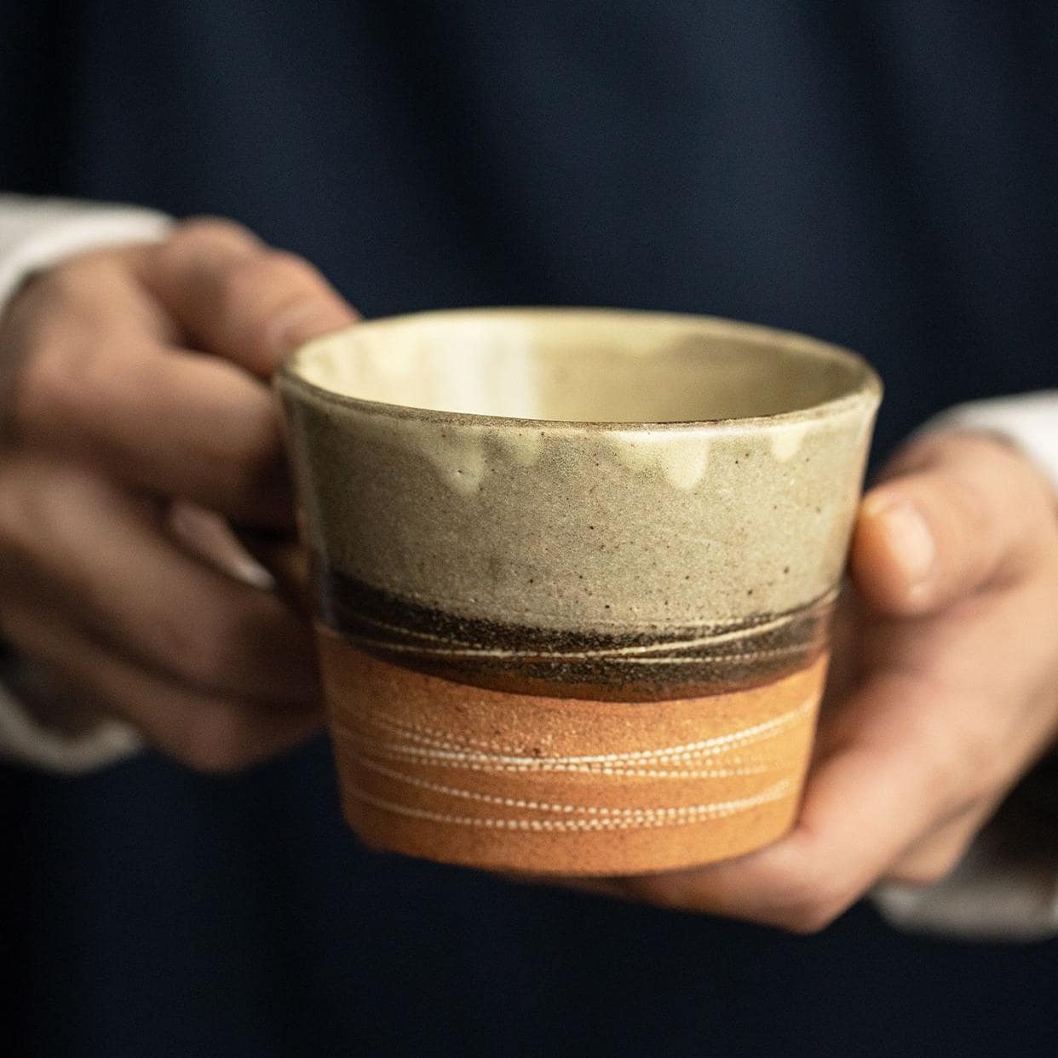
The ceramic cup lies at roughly 27 cm from the camera.
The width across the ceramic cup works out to 8 cm.
